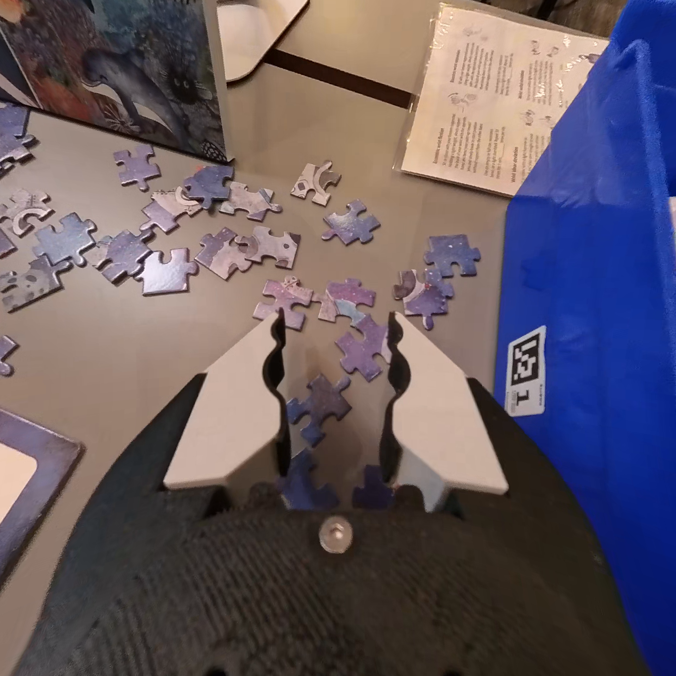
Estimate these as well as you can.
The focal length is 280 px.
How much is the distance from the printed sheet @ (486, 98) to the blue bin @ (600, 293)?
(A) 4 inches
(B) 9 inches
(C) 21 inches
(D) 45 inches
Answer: B
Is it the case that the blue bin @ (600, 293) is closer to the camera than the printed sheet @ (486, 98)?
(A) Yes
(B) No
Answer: A
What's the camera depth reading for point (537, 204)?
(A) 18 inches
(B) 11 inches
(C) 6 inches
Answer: C
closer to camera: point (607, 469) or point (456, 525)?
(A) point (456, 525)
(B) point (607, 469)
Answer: A
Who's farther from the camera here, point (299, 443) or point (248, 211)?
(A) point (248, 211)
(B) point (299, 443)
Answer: A
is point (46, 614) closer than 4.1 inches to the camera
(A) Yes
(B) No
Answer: A
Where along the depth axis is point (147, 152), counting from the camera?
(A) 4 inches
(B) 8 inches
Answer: B
